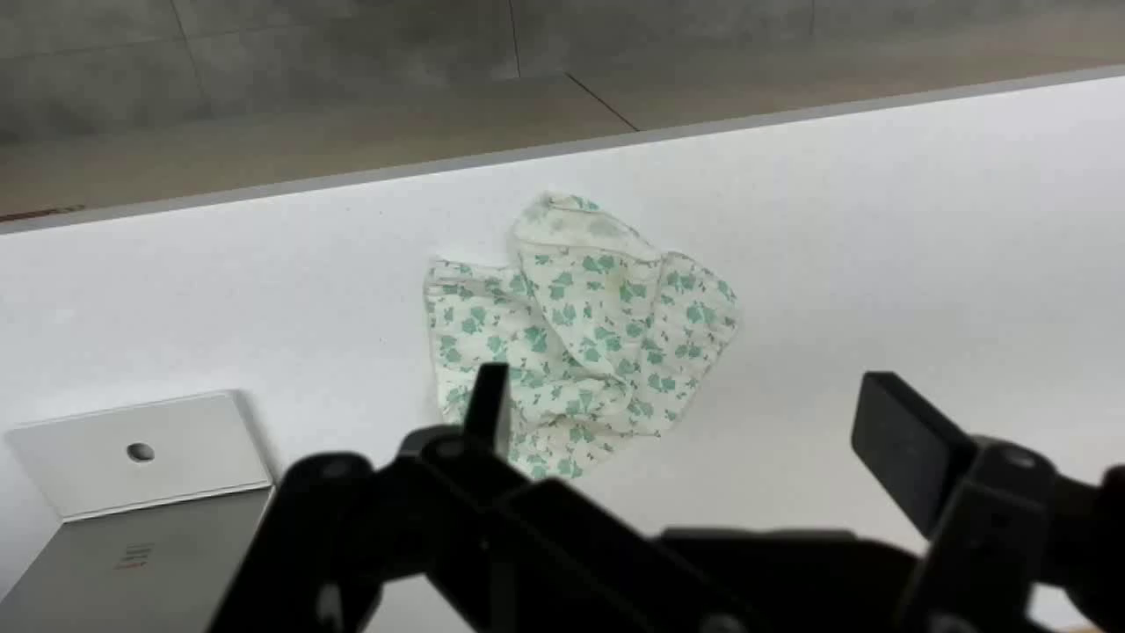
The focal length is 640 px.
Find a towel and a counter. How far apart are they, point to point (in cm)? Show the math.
Towel: pixel (589, 303), depth ≈ 54.2 cm
Counter: pixel (880, 247), depth ≈ 56.1 cm
Difference in the image plane ≈ 25.8 cm
Depth difference = 56.1 − 54.2 = 1.9 cm
Total distance = √(difference in the image plane² + depth difference²) = √(25.8² + 1.9²) = 25.9 cm
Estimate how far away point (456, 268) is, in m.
0.518
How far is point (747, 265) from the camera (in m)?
0.552
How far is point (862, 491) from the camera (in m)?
0.691
